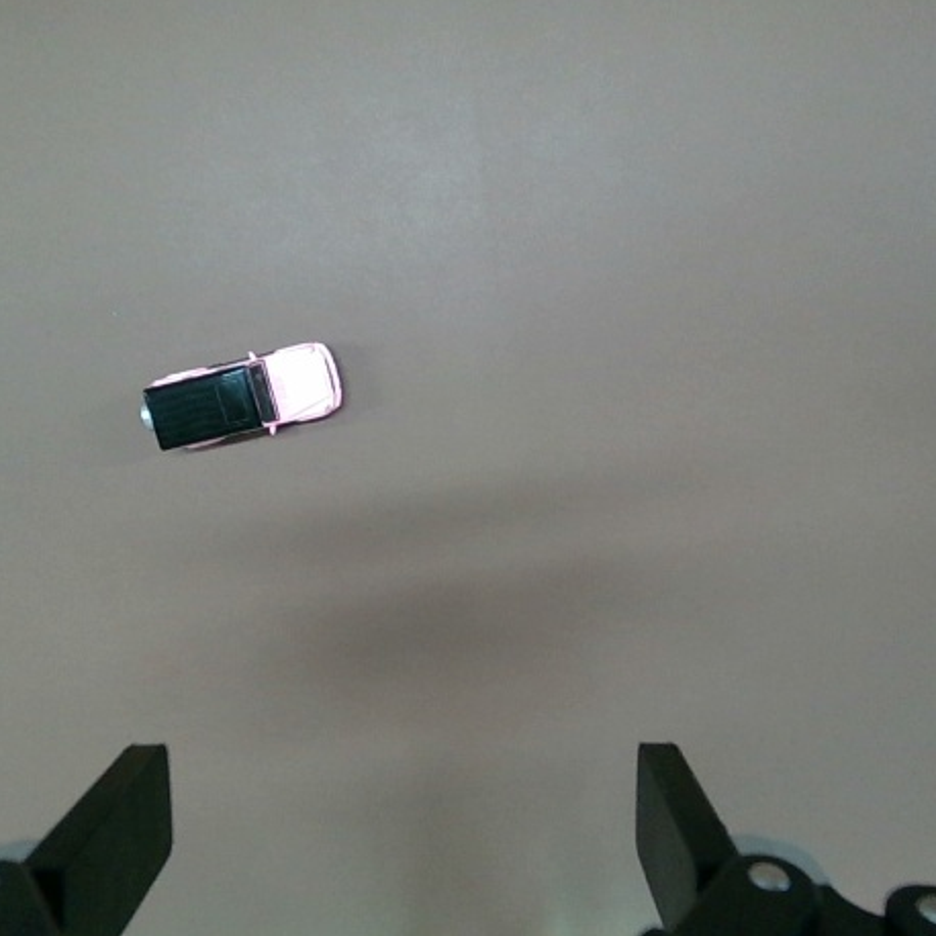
Q: Is the jeep at [242, 399] within a radius of 20 centimetres around the gripper fingertips?
A: no
